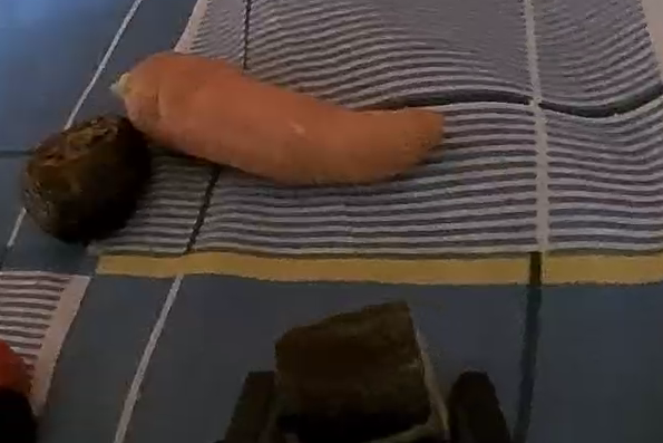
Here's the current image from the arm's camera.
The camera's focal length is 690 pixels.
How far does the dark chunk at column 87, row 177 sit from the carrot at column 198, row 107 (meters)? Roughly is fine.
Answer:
about 0.04 m
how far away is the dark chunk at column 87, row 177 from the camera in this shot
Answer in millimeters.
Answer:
about 189 mm
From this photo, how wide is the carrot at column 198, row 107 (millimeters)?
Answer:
about 24 mm
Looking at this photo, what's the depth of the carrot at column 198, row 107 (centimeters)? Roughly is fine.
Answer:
about 18 cm
